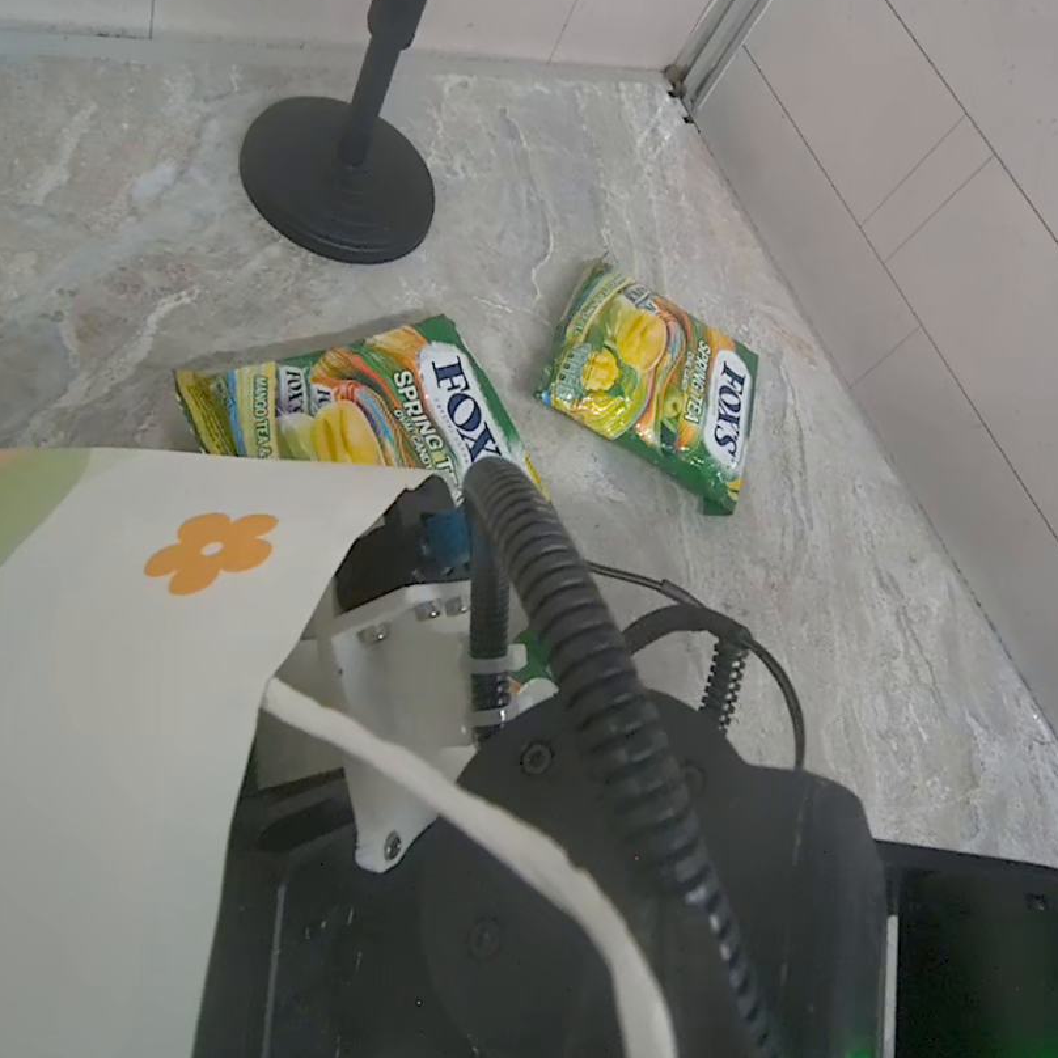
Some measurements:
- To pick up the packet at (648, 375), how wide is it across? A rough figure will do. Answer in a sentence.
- From the image, the width of the packet at (648, 375) is estimated at 143 mm.
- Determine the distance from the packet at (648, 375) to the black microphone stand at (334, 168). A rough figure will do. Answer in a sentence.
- As the crow flies, the packet at (648, 375) to the black microphone stand at (334, 168) is 224 mm.
